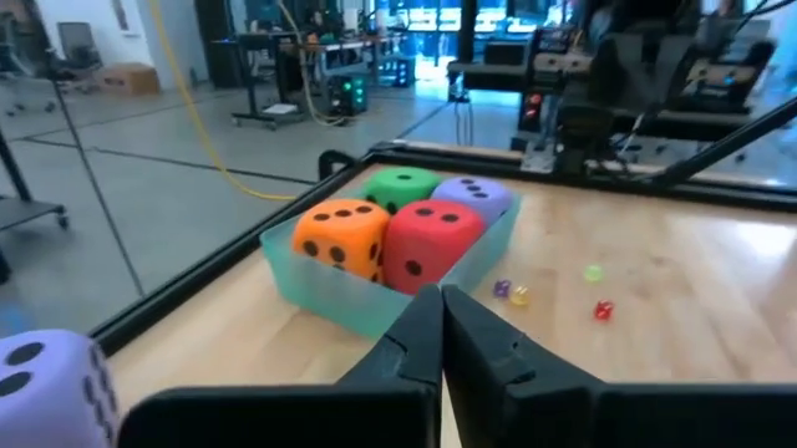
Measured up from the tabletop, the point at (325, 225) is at 84 millimetres.
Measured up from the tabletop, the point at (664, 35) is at 242 millimetres.
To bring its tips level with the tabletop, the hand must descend 190 millimetres.
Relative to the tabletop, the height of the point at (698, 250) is 0 millimetres.
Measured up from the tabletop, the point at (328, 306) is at 21 millimetres.
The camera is 259 millimetres above the tabletop.
